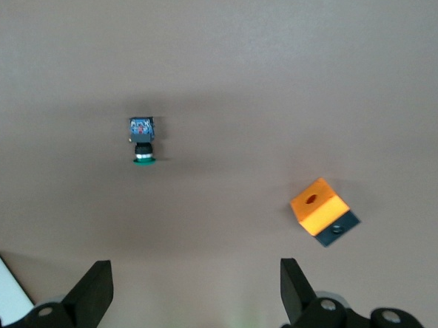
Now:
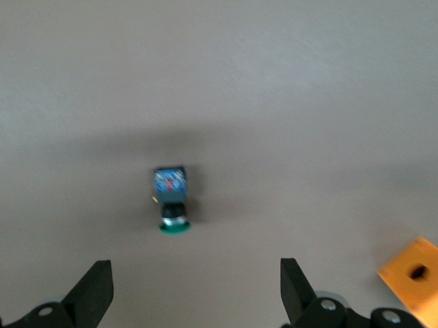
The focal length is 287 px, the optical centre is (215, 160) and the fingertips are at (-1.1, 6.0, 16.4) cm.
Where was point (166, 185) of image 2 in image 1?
[137, 129]
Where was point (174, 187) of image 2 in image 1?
[143, 130]
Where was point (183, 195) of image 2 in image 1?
[150, 137]
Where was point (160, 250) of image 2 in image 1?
[133, 178]
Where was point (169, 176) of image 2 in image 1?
[140, 123]
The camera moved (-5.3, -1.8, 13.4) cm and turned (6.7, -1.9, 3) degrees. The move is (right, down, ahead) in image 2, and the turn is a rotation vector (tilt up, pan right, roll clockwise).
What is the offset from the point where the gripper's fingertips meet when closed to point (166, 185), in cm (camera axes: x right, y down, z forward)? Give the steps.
Same point in image 1: (137, 129)
Lens distortion: small
Without the rotation = (137, 129) rotated by (-6.7, 1.9, -3) degrees = (147, 167)
Shift in x = 147 - 166 = -19 px
Pixels from centre = 147 - 215 = -68 px
Depth = (focal length × move right - pixels from centre × move ahead) / shift = (287 × (-5.3) - (-68) × 13.4) / (-19) = (-1521.1 - (-911.2)) / (-19) = -609.9 / (-19) = 32.1 cm
Right of the camera = (x - centre x) × depth / focal length = (166 - 215) × 32.1 / 287 = -5.5 cm
Down from the camera = (y - centre y) × depth / focal length = (185 - 160) × 32.1 / 287 = 2.8 cm
From the fingertips = (right, down, depth) - fingertips = (-5.5, 2.8, 32.1) - (-1.1, 6.0, 16.4) = (-4.4, -3.2, 15.7) cm
Would the fingertips close on that exact spot? no
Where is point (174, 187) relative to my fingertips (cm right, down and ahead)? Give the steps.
Same point in image 1: (143, 130)
Lens distortion: small
Without the rotation = (143, 130) rotated by (-6.7, 1.9, -3) degrees = (153, 167)
Shift in x = 153 - 174 = -21 px
Pixels from centre = 153 - 215 = -62 px
Depth = (focal length × move right - pixels from centre × move ahead) / shift = (287 × (-5.3) - (-62) × 13.4) / (-21) = (-1521.1 - (-830.8)) / (-21) = -690.3 / (-21) = 32.9 cm
Right of the camera = (x - centre x) × depth / focal length = (174 - 215) × 32.9 / 287 = -4.7 cm
Down from the camera = (y - centre y) × depth / focal length = (187 - 160) × 32.9 / 287 = 3.1 cm
From the fingertips = (right, down, depth) - fingertips = (-4.7, 3.1, 32.9) - (-1.1, 6.0, 16.4) = (-3.6, -2.9, 16.5) cm
Would the fingertips close on that exact spot? no
